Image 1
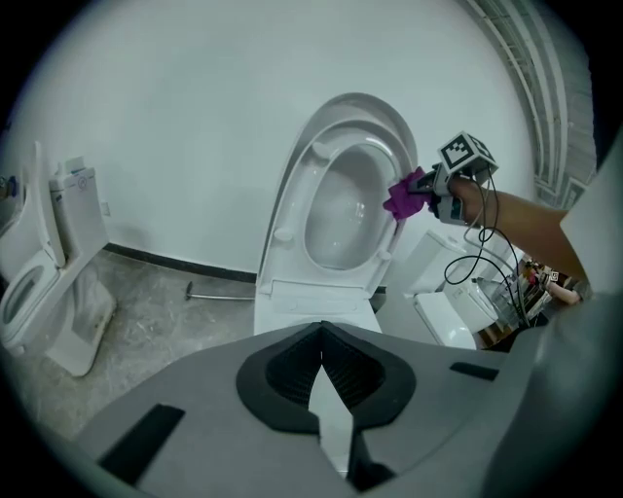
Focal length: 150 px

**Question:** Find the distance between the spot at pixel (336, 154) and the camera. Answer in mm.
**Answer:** 273

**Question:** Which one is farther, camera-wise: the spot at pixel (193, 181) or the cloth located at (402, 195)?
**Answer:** spot at pixel (193, 181)

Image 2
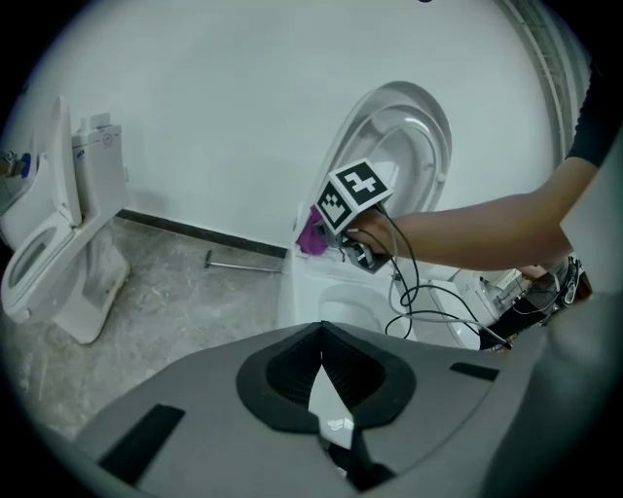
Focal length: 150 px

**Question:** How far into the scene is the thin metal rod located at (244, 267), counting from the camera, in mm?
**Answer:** 819

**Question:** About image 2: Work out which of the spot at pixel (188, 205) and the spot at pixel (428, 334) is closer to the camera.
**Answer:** spot at pixel (428, 334)

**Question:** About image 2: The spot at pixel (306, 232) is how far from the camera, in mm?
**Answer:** 363

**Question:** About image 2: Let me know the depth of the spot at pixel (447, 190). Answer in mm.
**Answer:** 676

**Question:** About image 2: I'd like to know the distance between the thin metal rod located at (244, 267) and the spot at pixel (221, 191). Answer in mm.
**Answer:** 450

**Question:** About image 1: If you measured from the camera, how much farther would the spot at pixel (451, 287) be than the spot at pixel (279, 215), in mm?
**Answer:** 852

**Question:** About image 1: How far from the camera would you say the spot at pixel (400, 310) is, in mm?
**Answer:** 700

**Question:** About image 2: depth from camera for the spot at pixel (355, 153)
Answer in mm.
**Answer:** 291

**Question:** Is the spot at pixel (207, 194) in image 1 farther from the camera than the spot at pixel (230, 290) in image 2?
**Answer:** no

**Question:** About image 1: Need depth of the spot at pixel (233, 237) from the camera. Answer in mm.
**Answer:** 733

